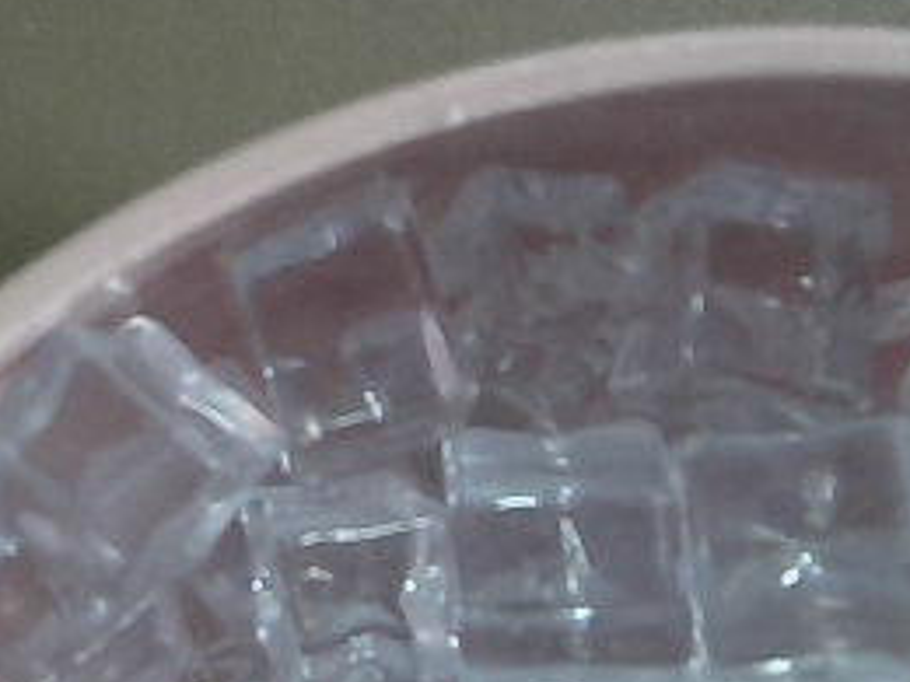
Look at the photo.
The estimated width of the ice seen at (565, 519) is 2.3 cm.
